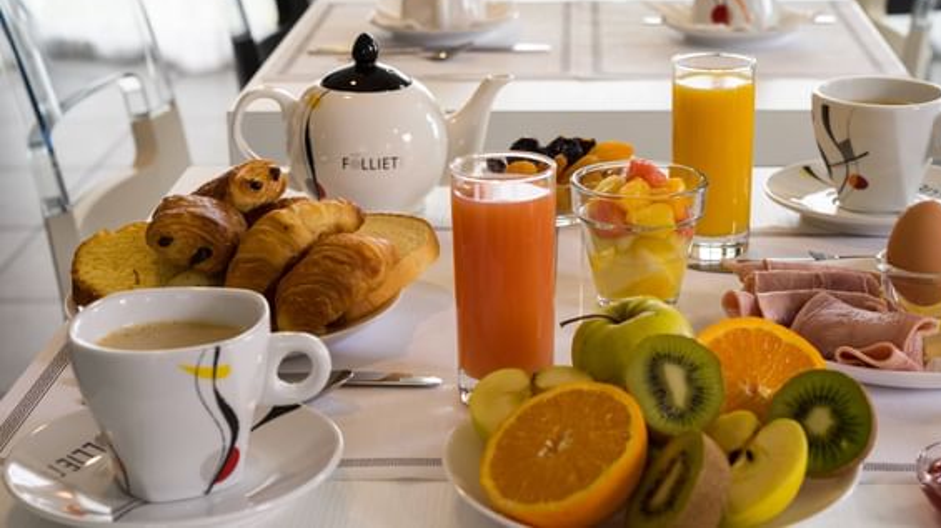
Which of the white plate at pixel (325,337) and the white coffee cup at pixel (185,387) is at the greater distance from the camera?
white plate
Determine the distance from the white plate at pixel (325,337) to the white coffee cup at pixel (185,387). In m, please. Digits only.
0.18
From where this photo was taken, how far away is the plate of ham slices at pixel (905,337) (m)? Digits only.
1.26
Depth of the spot at (721,109) from the viewer (m)? Digits only.
1.46
Need depth of the white teapot from the camera. In m, please. Digits only.
1.50
